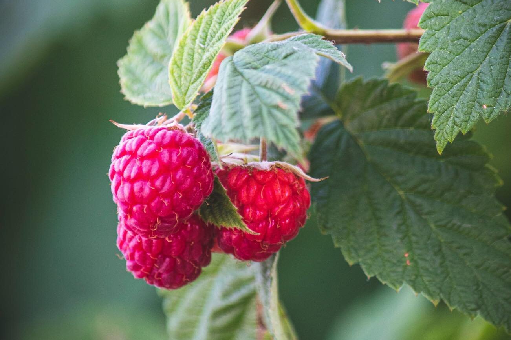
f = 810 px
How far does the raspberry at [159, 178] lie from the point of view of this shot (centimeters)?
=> I'd estimate 15.6 cm.
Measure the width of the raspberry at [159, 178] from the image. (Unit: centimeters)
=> Looks like 2.0 cm.
